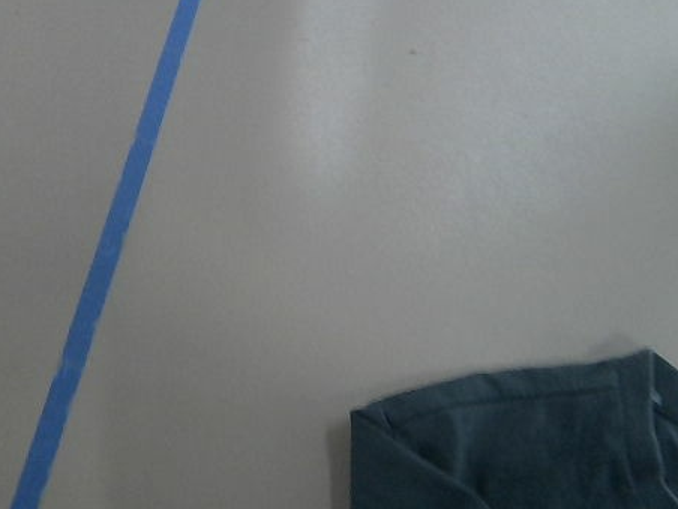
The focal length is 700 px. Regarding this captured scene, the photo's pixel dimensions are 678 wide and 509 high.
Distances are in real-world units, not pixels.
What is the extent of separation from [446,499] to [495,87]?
0.22m

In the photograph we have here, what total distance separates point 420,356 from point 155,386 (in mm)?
120

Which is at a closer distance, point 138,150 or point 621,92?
point 138,150

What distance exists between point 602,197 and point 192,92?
222 millimetres

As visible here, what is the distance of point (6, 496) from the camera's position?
260mm

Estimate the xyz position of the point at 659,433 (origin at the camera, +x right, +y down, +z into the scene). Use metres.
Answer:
(0.153, 0.085, 0.337)

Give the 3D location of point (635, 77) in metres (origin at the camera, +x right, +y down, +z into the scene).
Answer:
(0.175, -0.105, 0.416)

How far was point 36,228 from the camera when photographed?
0.30 metres

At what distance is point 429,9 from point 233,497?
0.28 m

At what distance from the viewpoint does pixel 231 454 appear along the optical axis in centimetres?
28.7

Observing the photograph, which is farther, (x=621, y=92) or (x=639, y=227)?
(x=621, y=92)

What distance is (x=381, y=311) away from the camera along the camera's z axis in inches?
12.81

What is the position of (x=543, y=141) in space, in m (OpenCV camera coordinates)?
(0.111, -0.061, 0.383)

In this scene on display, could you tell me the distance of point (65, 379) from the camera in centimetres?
28.0

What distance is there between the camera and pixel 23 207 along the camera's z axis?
0.977ft

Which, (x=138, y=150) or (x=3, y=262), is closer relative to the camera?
(x=3, y=262)

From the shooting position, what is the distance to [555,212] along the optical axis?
369mm

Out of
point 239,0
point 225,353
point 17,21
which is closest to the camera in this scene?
point 225,353

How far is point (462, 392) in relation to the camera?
0.32m

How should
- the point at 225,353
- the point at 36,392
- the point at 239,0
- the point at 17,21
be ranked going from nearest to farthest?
1. the point at 36,392
2. the point at 225,353
3. the point at 17,21
4. the point at 239,0

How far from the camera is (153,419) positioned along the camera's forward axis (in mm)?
283

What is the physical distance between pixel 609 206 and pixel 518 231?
0.06 m

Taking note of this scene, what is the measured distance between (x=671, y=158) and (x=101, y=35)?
1.038ft
